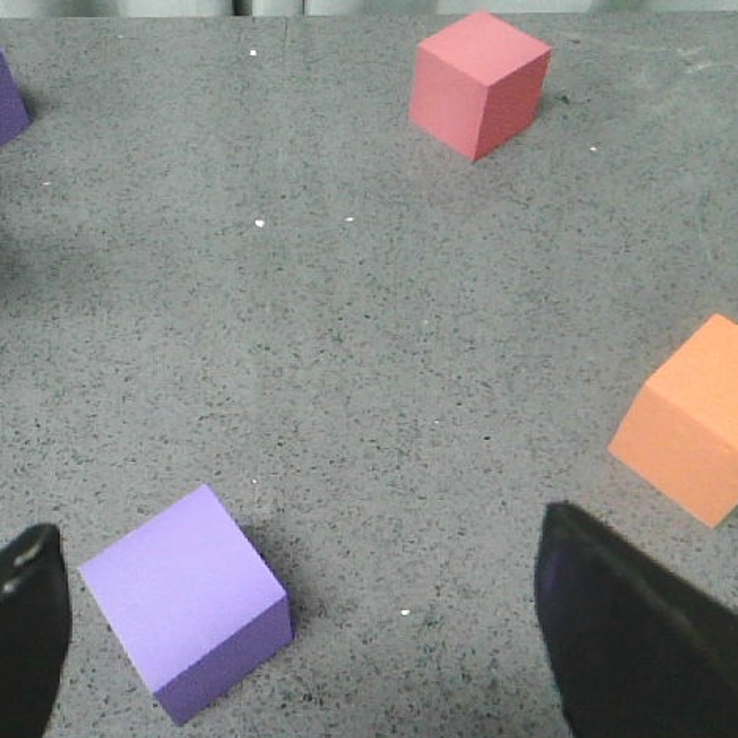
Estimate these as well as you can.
- Sideways, where's the purple cube at pixel [193, 603] compared to the fingertips?
- Left by 4.3 cm
- Estimate the straight-line distance from the gripper tips to the orange cube at pixel [715, 418].
- 28.3 cm
- How much more forward travel do the fingers need to be level with the purple cube at pixel [193, 603]?
- 14.9 cm
